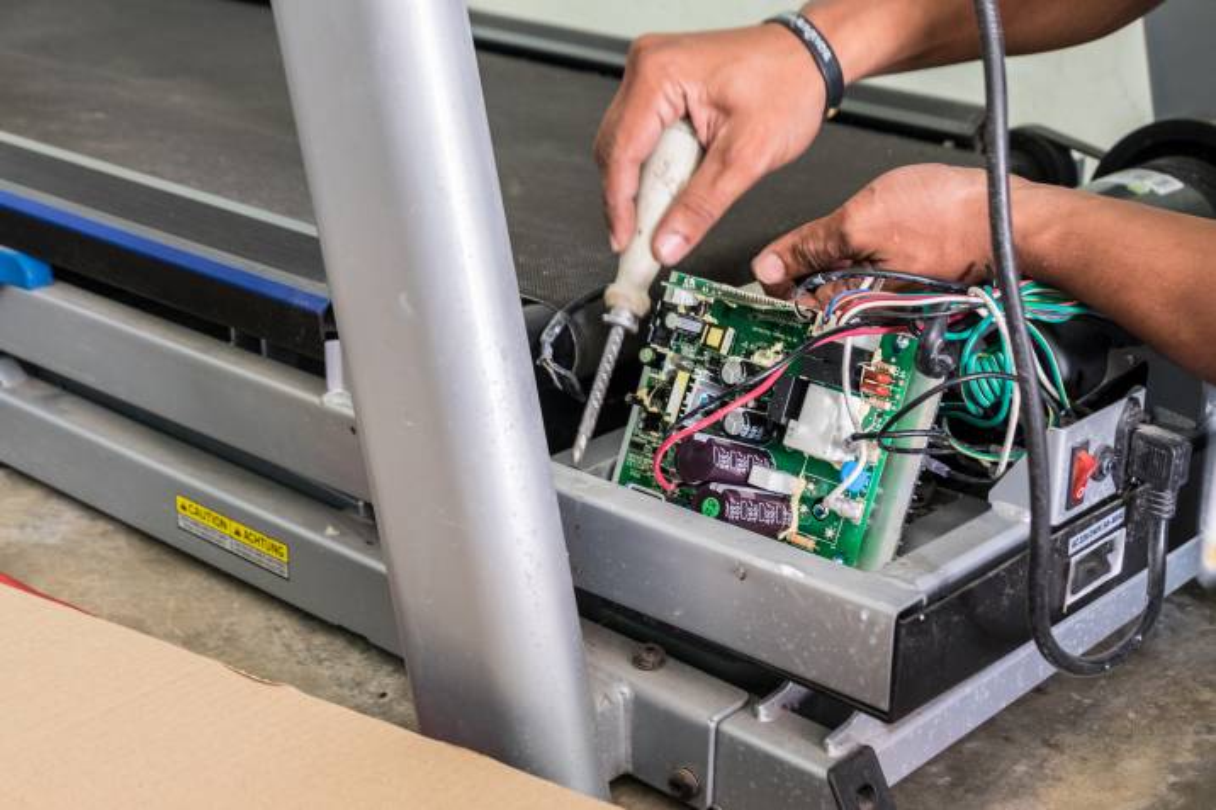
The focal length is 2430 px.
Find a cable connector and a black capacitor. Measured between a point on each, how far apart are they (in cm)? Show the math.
Cable connector: at (1159, 467), depth ≈ 142.3 cm
Black capacitor: at (717, 461), depth ≈ 138.1 cm
Gap in the image plane ≈ 26.0 cm
Depth gap = 142.3 - 138.1 = 4.2 cm
Straight-line distance = √(gap in the image plane² + depth gap²) = √(26.0² + 4.2²) = 26.3 cm
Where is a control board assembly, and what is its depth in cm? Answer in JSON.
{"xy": [766, 415], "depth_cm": 138.9}
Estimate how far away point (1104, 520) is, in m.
1.419
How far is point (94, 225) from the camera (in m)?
1.666
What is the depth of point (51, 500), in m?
1.766
